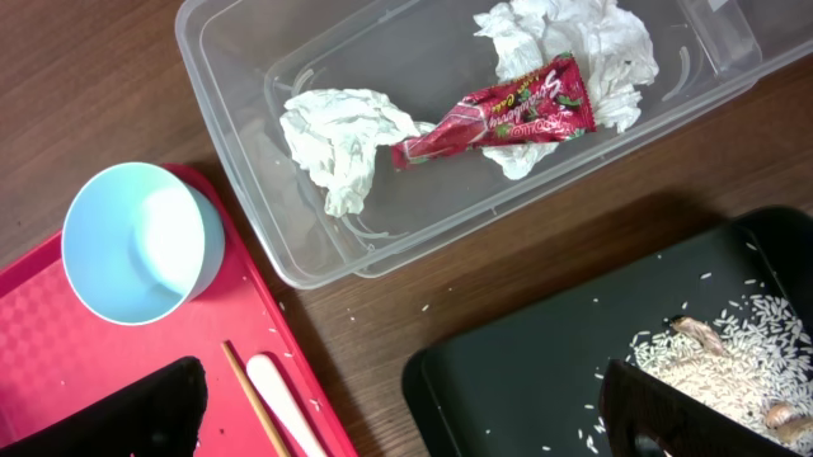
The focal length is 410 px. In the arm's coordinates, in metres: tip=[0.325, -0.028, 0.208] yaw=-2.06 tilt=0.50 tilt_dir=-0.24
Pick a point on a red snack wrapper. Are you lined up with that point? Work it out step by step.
Red snack wrapper: at (531, 109)
Going straight down, the gripper lands at: (442, 289)
Error right in the picture ~ 0.060 m
Error up in the picture ~ 0.122 m
Picture right, in the arm's axes = (cos(yaw), sin(yaw)) = (cos(-2.06), sin(-2.06)) = (-0.470, -0.883)
Picture up, in the arm's axes = (-sin(yaw), cos(yaw)) = (0.883, -0.470)
Move = error right * picture right + error up * picture up = 0.060 * (-0.470, -0.883) + 0.122 * (0.883, -0.470) = (0.080, -0.110) m
Target = tip + move = (0.325, -0.028) + (0.080, -0.110) = (0.405, -0.138) m
Length of the move = sqrt(0.080**2 + (-0.110)**2) = 0.136 m
Lined up (within 0.02 m)? 0.136 >= 0.02, so no
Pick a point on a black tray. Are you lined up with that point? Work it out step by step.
Black tray: at (501, 386)
Going straight down, the gripper lands at: (442, 289)
Error right in the picture ~ 0.042 m
Error up in the picture ~ -0.069 m
Picture right, in the arm's axes = (cos(yaw), sin(yaw)) = (cos(-2.06), sin(-2.06)) = (-0.470, -0.883)
Picture up, in the arm's axes = (-sin(yaw), cos(yaw)) = (0.883, -0.470)
Move = error right * picture right + error up * picture up = 0.042 * (-0.470, -0.883) + (-0.069) * (0.883, -0.470) = (-0.081, -0.005) m
Target = tip + move = (0.325, -0.028) + (-0.081, -0.005) = (0.244, -0.033) m
Length of the move = sqrt((-0.081)**2 + (-0.005)**2) = 0.081 m
Lined up (within 0.02 m)? 0.081 >= 0.02, so no
